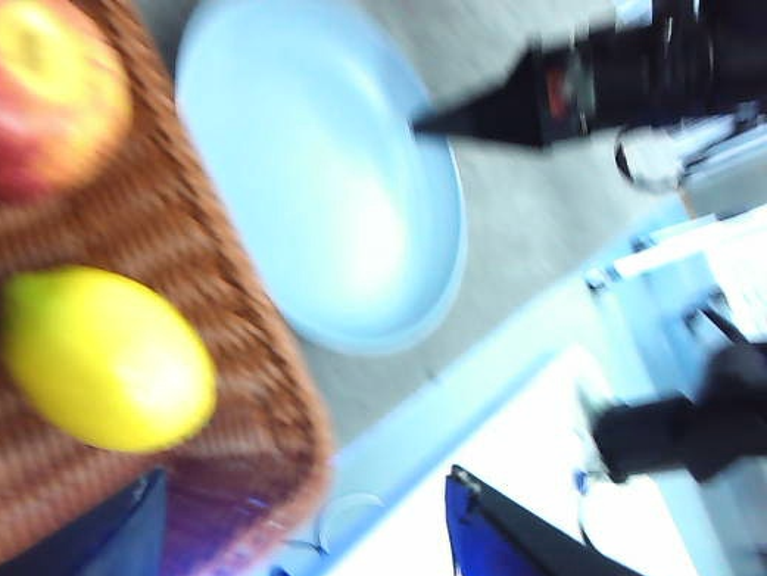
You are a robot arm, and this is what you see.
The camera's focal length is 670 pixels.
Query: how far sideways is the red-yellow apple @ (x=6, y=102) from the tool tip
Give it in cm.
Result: left by 9.1 centimetres
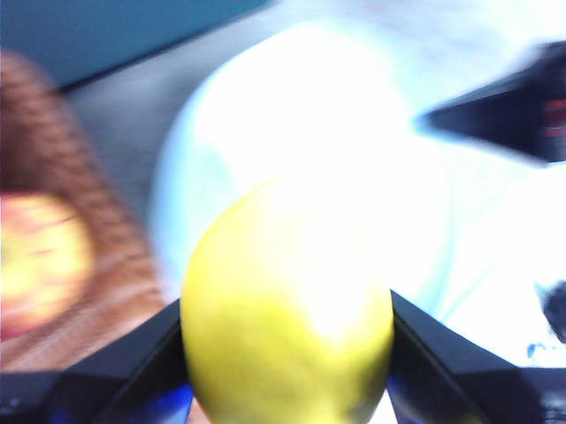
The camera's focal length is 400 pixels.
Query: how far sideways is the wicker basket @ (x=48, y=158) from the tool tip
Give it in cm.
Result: left by 13.3 centimetres
